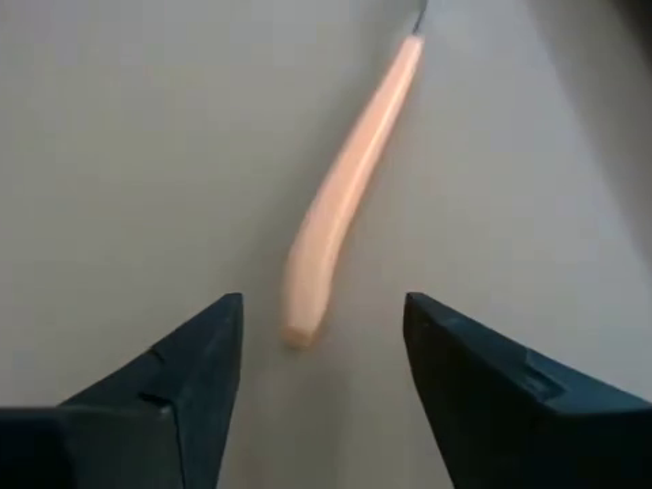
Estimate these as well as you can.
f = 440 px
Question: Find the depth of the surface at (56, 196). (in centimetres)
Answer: 14.2

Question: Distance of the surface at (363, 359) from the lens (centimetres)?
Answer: 12.2

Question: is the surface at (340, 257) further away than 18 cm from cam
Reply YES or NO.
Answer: NO.

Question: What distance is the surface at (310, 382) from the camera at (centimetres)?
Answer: 11.9

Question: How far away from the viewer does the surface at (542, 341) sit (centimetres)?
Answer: 12.4

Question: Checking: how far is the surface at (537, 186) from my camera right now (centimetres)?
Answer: 14.4

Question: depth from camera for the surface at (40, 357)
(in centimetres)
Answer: 12.1

